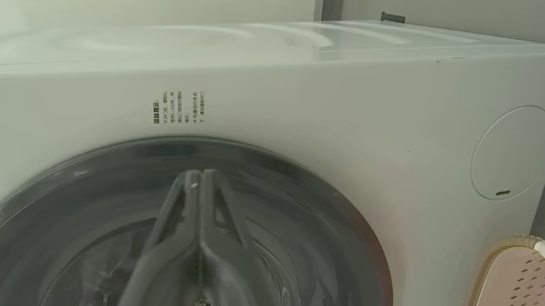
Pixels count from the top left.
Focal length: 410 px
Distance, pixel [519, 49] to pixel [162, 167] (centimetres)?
41.7 cm
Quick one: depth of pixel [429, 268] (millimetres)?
529 mm
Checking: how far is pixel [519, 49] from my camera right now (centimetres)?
49.7 cm
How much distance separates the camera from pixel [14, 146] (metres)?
0.349 m
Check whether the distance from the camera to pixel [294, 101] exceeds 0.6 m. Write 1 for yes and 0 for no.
0
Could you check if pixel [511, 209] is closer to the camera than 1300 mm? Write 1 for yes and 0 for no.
1
